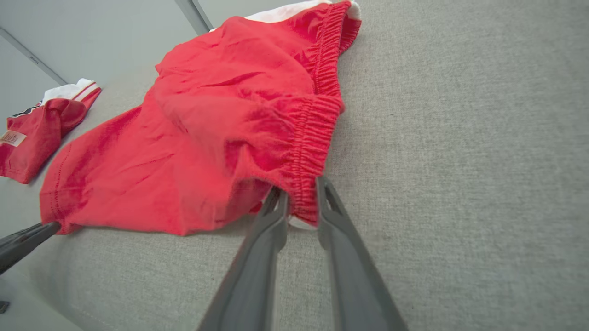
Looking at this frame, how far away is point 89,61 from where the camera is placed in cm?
88.0

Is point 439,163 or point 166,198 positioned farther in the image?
point 166,198

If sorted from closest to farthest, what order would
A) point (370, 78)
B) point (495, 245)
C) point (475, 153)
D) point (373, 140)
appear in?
point (495, 245)
point (475, 153)
point (373, 140)
point (370, 78)

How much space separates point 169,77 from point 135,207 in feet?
0.448

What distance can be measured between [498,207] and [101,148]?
302 mm

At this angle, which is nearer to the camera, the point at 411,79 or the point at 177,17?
the point at 411,79

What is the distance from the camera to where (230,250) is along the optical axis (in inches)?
5.13

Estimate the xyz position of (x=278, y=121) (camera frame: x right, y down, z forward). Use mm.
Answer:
(-9, -22, 116)

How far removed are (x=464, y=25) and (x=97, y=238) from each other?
0.325m

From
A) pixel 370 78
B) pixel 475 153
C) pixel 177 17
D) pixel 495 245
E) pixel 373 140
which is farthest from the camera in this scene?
pixel 177 17

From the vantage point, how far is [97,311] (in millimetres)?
157

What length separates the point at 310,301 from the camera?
10.1 cm

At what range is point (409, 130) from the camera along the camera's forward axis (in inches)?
4.89

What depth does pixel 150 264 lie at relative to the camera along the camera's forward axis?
14.7cm

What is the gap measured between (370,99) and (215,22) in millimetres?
725

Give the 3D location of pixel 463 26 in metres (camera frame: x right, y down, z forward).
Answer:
(0.117, -0.096, 0.154)

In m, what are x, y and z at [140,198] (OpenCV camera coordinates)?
(-0.116, 0.026, 0.169)

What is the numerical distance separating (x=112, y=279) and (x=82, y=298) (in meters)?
0.042

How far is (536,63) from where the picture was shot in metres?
0.116

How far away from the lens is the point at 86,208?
0.628 feet

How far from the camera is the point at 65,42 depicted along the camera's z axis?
2.704ft

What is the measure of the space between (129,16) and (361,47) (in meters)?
0.878

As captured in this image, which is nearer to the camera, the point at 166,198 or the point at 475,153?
the point at 475,153
